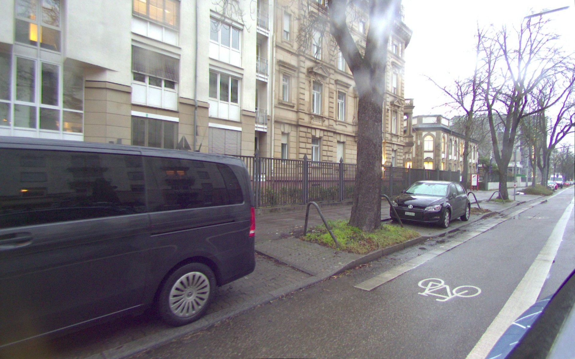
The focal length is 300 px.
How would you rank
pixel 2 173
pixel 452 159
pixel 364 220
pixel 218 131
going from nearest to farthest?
pixel 2 173 < pixel 364 220 < pixel 218 131 < pixel 452 159

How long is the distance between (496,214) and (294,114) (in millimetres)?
12389

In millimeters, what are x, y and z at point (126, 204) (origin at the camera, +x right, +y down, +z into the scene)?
(-1439, 248, 2725)

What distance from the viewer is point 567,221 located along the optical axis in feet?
34.7

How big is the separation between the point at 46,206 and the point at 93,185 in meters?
0.36

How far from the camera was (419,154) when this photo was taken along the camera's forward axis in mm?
40567

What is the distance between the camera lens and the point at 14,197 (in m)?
2.16

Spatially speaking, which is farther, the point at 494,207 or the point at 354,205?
the point at 494,207

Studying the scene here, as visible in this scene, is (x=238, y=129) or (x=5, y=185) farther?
(x=238, y=129)

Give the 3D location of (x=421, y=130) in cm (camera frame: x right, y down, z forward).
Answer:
(1875, -598, 4046)

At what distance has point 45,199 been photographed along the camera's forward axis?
7.55 feet

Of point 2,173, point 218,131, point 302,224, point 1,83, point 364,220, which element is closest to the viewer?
point 2,173

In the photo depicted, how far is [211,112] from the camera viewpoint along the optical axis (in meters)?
15.8

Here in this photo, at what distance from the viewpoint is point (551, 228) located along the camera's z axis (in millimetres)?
9045

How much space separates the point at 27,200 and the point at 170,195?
1.11m

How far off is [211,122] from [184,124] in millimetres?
1489

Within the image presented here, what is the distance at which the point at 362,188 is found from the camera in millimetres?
7214

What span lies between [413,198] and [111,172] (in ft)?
29.2

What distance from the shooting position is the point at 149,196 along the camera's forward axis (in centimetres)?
291

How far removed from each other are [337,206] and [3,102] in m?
13.1

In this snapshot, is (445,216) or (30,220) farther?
(445,216)

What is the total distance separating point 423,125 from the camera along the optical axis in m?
40.1

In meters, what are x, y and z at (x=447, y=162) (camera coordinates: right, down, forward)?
(23.00, -1.85, 41.80)
